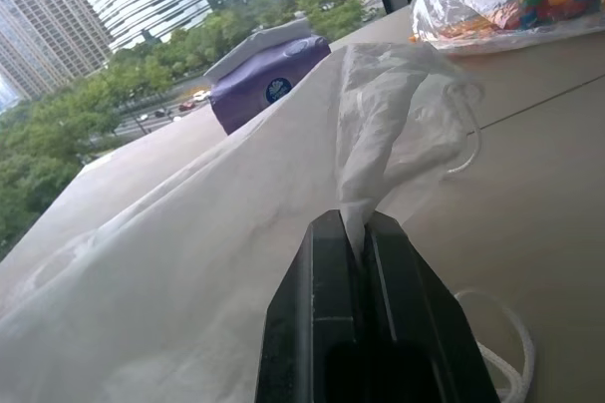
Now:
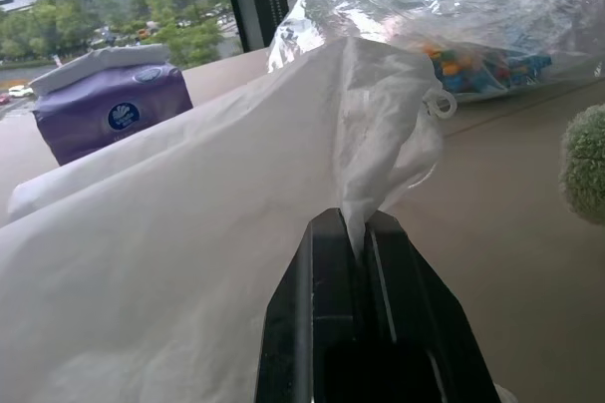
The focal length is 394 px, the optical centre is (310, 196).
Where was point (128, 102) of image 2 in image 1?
[281, 77]
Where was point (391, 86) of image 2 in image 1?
moved
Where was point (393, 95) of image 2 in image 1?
moved
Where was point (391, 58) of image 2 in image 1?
moved
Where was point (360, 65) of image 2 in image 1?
moved
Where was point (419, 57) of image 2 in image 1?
moved
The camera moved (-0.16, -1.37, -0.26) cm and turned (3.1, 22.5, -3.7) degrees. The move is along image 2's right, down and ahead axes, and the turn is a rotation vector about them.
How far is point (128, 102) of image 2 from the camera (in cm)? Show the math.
In image 1: (281, 77)
Lens distortion: small
Without the rotation = (281, 77) rotated by (-3.1, -22.5, 3.7) degrees = (122, 81)
Disparity in y = 81 − 102 = -21 px
Pixels from centre = 81 − 196 = -115 px
Depth = (focal length × move down − pixels from centre × move ahead) / disparity = (394 × (-1.37) − (-115) × (-0.26)) / (-21) = (-539.78 − 29.9) / (-21) = -569.68 / (-21) = 27.1 cm
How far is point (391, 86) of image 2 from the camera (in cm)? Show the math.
In image 1: it moved, so can't triangulate
Estimated depth ≈ 10.8 cm
